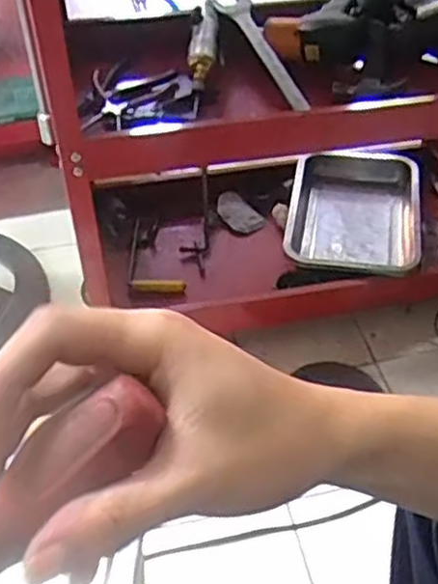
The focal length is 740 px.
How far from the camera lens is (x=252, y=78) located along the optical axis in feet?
3.327

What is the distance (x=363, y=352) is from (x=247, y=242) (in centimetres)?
27.6

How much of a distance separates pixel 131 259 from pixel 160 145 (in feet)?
1.144

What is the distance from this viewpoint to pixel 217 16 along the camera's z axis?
1038 mm

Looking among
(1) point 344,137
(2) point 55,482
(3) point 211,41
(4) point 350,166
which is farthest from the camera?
(4) point 350,166

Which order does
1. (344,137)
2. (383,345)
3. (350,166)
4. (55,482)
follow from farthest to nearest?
1. (350,166)
2. (383,345)
3. (344,137)
4. (55,482)

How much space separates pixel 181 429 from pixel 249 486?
0.032 meters

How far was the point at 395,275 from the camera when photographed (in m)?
1.084

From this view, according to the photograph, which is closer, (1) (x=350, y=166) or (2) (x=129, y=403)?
(2) (x=129, y=403)

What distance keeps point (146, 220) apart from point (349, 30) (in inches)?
17.06

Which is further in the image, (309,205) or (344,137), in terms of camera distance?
(309,205)

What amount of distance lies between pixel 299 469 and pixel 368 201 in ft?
3.365

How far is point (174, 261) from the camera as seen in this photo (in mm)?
1198

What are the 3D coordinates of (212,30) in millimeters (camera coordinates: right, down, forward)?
(-8, -361, 1021)

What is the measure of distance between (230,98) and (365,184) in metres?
0.355

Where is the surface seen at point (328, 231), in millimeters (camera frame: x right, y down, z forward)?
(178, -99, 1200)

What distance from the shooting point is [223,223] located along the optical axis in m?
1.248

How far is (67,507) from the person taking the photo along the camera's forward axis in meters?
0.238

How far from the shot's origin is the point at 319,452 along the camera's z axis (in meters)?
0.274

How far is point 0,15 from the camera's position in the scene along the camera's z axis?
1505 millimetres

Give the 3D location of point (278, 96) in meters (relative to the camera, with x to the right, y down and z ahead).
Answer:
(0.081, -0.265, 0.998)

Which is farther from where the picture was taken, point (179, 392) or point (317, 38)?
point (317, 38)

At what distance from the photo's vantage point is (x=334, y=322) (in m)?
1.123
